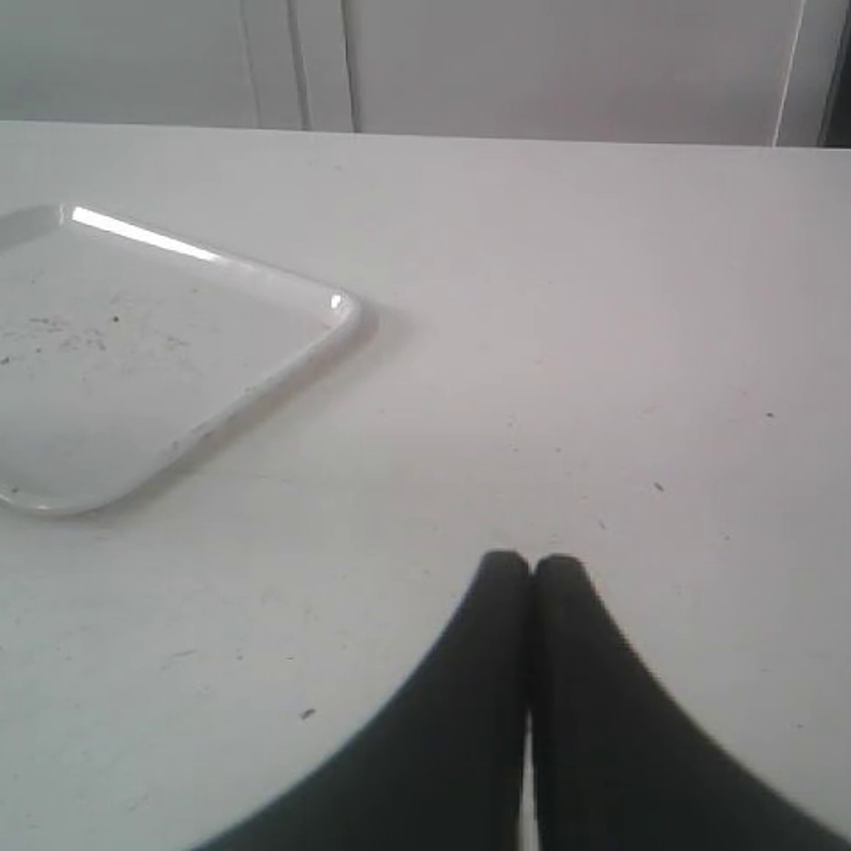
Quick sanity check: is the tray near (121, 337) closer than 20 cm to the end effector tips?
Answer: no
